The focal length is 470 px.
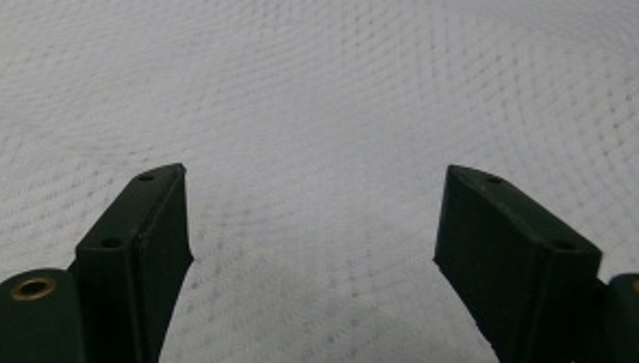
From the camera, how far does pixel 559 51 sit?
0.205 meters

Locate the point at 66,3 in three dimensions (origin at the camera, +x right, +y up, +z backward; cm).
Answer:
(-12.7, 8.9, -22.4)

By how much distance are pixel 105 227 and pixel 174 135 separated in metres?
0.104

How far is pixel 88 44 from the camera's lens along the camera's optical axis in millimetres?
205

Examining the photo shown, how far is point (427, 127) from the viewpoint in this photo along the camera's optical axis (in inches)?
7.29

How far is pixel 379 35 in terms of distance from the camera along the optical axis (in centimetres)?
21.8

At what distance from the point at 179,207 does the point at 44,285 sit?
0.109ft

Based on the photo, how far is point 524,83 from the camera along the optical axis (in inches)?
7.88

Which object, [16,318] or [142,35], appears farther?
[142,35]

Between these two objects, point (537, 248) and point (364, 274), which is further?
point (364, 274)

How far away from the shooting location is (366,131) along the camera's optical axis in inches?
7.11

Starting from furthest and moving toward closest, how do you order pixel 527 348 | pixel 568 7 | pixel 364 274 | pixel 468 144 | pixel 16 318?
pixel 568 7
pixel 468 144
pixel 364 274
pixel 527 348
pixel 16 318

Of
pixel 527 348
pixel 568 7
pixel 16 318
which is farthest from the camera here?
pixel 568 7

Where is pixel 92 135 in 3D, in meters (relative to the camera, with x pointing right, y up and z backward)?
(-0.085, 0.017, -0.168)

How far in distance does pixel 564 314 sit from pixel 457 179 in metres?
0.033

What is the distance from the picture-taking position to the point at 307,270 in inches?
5.46

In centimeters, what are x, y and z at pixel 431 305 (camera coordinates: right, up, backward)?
(3.1, -3.5, -13.5)

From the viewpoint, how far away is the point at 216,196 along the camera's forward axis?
154mm

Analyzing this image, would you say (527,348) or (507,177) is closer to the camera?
(527,348)

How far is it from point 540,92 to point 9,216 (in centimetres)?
20.0

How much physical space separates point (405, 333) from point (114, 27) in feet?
0.613

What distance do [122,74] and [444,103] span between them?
133 millimetres

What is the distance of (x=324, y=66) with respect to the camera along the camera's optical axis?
206mm
